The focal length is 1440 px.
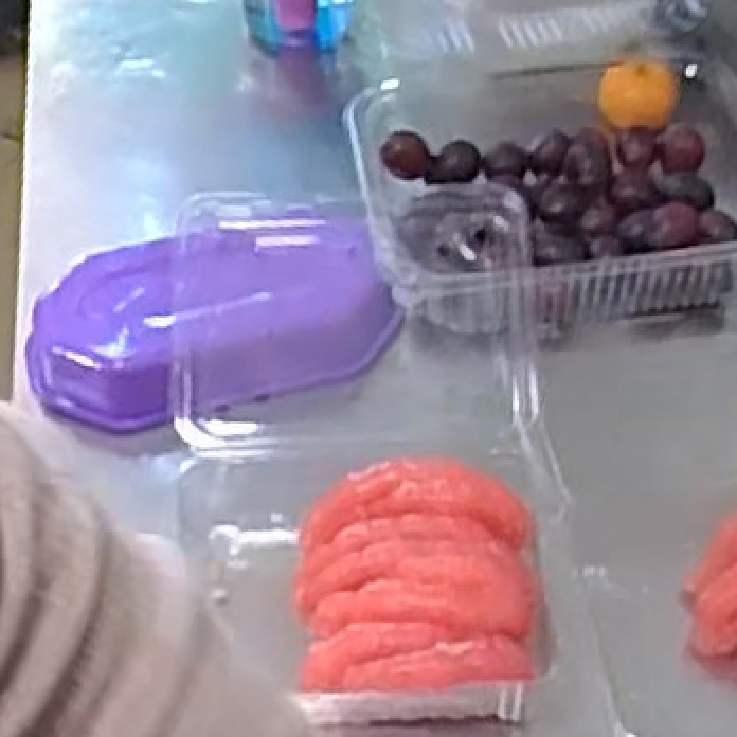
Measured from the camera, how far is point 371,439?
26.63 inches

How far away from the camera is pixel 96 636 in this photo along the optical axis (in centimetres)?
31.8

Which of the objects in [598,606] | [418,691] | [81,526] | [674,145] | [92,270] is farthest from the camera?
[674,145]

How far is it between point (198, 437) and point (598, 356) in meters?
0.223

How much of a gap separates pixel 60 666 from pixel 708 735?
35.6cm

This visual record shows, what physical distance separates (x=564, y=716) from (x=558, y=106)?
40.2cm

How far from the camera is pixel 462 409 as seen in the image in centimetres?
69.5

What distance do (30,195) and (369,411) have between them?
36.4 centimetres

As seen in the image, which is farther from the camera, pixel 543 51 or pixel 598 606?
pixel 543 51

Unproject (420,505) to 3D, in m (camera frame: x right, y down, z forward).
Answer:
(0.023, 0.060, 0.630)

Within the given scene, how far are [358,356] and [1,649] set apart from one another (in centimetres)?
45.3

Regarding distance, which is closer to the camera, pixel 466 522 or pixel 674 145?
pixel 466 522

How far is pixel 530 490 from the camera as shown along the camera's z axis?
66.0 cm

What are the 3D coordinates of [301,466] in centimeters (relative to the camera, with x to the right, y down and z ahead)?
(-3.1, 4.6, 67.0)

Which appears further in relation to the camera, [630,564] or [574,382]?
[574,382]

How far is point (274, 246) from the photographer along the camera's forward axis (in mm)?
719

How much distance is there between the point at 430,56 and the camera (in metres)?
0.847

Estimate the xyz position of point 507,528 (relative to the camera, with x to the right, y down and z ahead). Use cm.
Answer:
(6.2, 7.2, 64.3)

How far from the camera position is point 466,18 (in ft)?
2.796

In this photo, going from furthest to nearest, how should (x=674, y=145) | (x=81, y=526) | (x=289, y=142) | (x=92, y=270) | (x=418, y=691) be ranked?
(x=289, y=142), (x=674, y=145), (x=92, y=270), (x=418, y=691), (x=81, y=526)

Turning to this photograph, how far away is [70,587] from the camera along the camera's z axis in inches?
12.20

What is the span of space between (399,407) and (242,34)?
0.367 m

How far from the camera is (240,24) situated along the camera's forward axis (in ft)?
3.181
